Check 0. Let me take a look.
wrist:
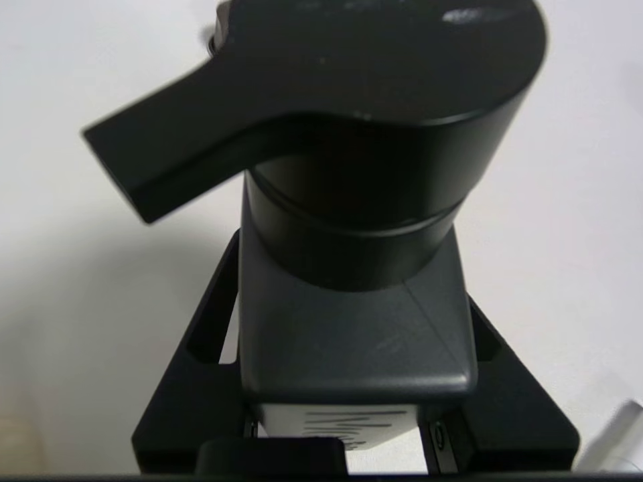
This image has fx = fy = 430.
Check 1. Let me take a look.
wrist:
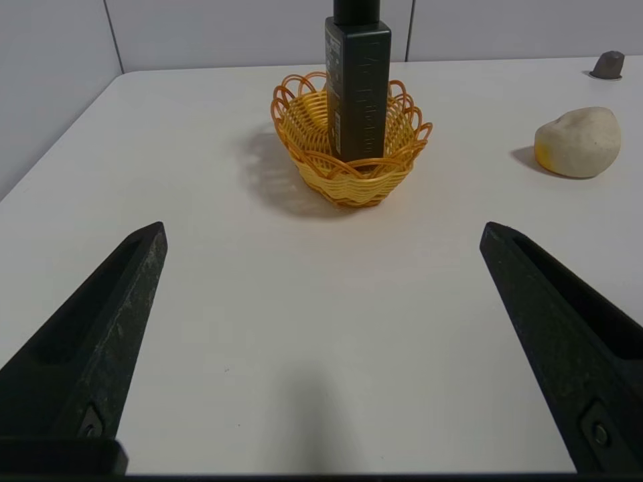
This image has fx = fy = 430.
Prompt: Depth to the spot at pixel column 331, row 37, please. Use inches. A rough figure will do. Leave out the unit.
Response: 12

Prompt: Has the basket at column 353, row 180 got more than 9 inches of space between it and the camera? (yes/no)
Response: Yes

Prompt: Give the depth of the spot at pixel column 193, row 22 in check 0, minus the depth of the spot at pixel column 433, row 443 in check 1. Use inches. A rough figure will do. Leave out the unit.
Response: 3

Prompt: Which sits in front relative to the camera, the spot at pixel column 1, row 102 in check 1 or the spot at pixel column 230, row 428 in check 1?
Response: spot at pixel column 230, row 428 in check 1

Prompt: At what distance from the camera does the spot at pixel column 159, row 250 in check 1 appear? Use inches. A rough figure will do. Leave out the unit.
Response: 4

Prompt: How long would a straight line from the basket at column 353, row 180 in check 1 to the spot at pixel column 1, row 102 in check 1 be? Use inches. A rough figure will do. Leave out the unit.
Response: 12

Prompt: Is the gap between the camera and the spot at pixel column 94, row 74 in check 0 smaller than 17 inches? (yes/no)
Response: Yes

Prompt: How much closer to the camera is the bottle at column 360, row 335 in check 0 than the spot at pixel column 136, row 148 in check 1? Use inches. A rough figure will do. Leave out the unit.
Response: 13

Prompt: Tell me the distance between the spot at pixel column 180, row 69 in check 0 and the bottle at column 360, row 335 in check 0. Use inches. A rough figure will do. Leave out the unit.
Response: 9

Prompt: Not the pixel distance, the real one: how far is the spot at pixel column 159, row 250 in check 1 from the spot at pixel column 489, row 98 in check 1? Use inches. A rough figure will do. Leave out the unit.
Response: 19

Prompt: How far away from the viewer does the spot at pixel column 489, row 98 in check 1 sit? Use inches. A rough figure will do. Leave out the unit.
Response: 20

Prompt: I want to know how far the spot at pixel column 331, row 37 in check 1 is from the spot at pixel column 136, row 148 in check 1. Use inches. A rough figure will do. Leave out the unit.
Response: 9

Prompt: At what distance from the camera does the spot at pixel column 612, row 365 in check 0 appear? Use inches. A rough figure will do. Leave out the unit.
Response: 9

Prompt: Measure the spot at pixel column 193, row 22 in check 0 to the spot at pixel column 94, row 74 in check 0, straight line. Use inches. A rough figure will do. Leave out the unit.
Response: 3

